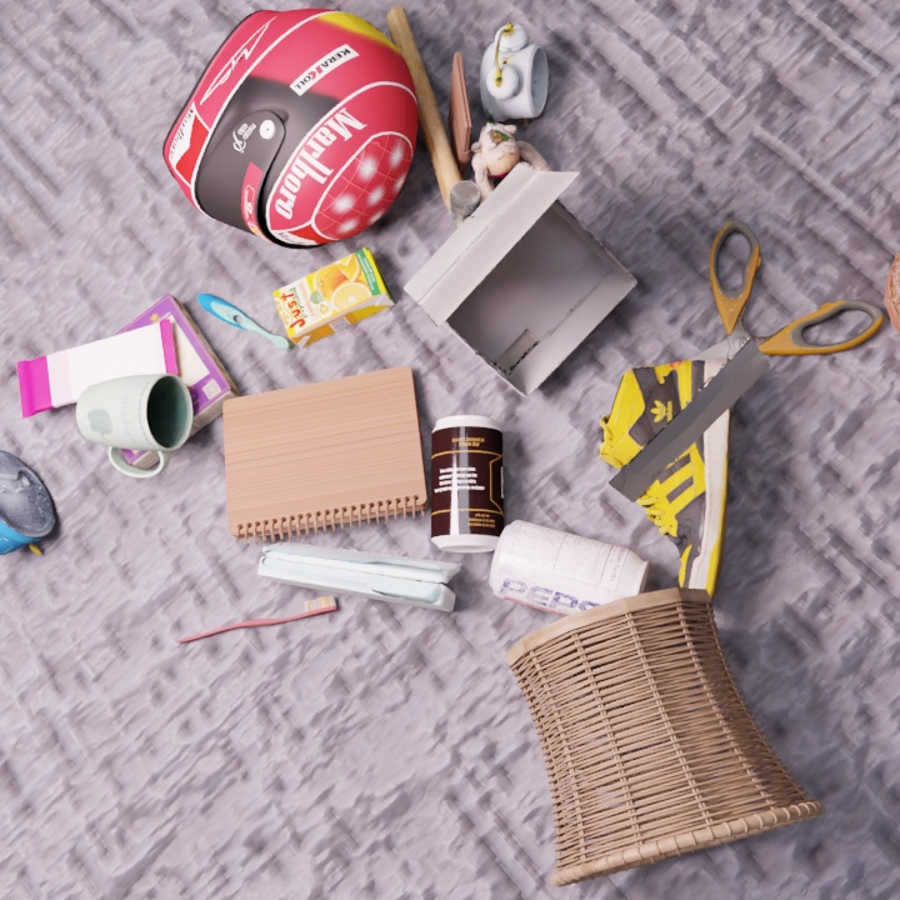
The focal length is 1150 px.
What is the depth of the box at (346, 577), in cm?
116.0
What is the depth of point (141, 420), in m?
1.185
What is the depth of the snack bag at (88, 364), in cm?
128.7
